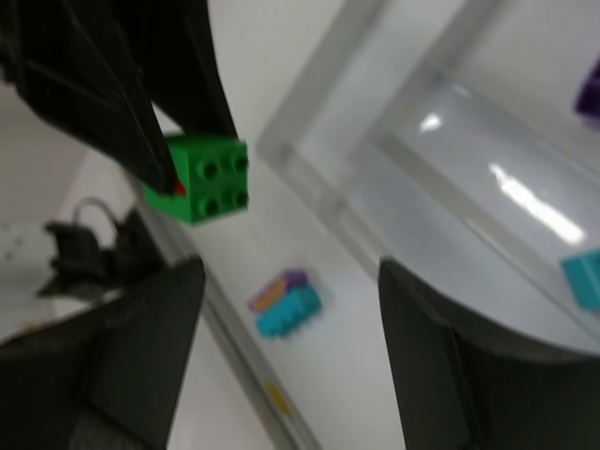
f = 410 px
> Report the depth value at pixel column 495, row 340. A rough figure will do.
About 3 inches from the camera.
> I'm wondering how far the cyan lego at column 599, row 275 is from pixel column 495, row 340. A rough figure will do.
Estimated: 8 inches.
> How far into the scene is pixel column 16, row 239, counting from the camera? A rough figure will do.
17 inches.
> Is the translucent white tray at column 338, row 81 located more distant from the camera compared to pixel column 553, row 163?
yes
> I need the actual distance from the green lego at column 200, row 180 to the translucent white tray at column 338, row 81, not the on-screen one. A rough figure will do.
About 11 inches apart.
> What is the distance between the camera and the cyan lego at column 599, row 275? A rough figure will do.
The cyan lego at column 599, row 275 sits about 9 inches away.
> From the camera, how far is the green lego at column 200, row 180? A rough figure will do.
7 inches or so.
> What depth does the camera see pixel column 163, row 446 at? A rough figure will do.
Roughly 4 inches.
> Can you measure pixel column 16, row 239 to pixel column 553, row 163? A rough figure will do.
They're about 20 inches apart.
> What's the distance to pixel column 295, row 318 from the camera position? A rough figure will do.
That's 16 inches.
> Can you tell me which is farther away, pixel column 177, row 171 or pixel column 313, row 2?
Pixel column 313, row 2 lies farther out.
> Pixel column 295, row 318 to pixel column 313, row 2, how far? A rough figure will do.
About 13 inches apart.
